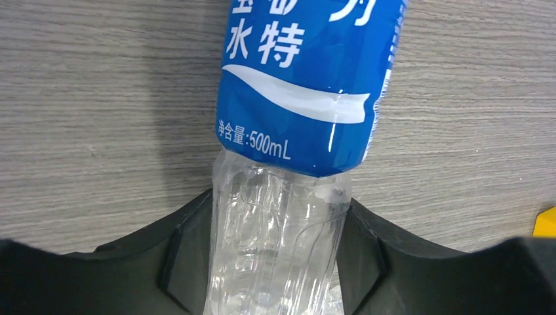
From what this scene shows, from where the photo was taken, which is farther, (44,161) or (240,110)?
(44,161)

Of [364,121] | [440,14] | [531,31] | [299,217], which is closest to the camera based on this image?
[364,121]

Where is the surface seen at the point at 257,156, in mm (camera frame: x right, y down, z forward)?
(-7, -1, 97)

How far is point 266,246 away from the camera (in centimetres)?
12.0

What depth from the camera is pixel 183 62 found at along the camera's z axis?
0.12 metres

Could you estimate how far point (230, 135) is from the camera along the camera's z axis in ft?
0.32

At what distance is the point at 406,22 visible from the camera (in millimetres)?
151

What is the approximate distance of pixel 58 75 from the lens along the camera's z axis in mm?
111

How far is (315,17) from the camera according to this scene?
0.08 m

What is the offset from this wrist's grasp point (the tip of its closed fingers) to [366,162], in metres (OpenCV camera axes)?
(0.058, -0.016, 0.026)

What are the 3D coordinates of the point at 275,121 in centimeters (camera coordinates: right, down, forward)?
(-0.1, -1.2, 9.1)

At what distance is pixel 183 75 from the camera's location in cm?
12.6

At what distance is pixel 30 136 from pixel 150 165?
0.155 feet

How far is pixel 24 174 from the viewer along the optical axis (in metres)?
0.12

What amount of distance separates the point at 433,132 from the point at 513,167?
0.10 meters

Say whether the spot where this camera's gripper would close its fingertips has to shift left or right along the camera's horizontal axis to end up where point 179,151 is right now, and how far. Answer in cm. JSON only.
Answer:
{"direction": "left", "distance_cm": 4.5}

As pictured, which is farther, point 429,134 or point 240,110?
point 429,134

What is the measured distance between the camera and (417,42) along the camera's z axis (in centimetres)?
15.7

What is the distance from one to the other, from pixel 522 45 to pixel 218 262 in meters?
0.23

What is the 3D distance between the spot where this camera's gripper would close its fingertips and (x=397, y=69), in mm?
99

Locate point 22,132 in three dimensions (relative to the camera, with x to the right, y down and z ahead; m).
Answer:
(-0.104, -0.010, 0.114)

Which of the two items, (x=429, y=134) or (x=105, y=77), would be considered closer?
(x=105, y=77)

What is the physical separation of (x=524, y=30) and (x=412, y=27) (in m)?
0.09

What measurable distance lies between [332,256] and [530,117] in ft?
0.66

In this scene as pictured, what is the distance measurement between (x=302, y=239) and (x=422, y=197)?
127mm

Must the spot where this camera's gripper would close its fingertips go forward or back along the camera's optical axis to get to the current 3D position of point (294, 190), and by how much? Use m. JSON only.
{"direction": "back", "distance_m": 0.035}

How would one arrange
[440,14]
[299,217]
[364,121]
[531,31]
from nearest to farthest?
[364,121] < [299,217] < [440,14] < [531,31]
